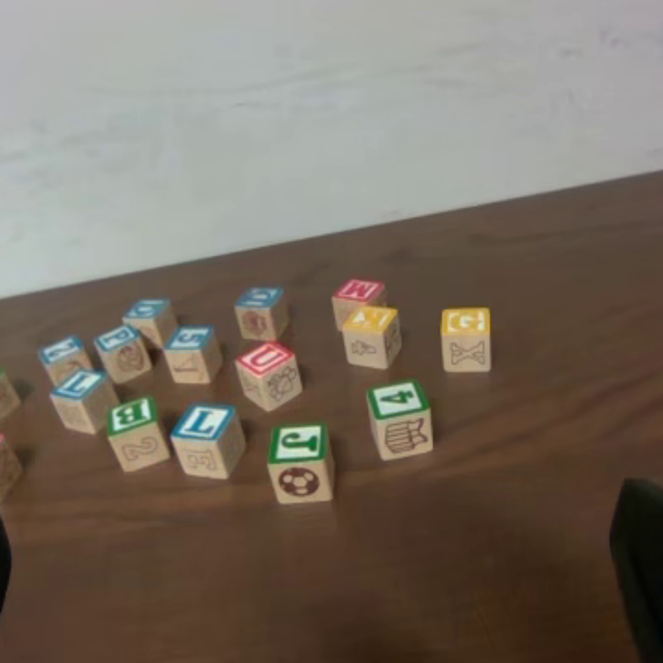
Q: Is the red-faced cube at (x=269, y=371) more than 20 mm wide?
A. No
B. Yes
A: B
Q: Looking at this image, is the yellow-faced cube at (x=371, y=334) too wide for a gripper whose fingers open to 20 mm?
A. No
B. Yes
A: B
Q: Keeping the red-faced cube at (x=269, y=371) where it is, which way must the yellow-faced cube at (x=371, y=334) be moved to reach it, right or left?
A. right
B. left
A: B
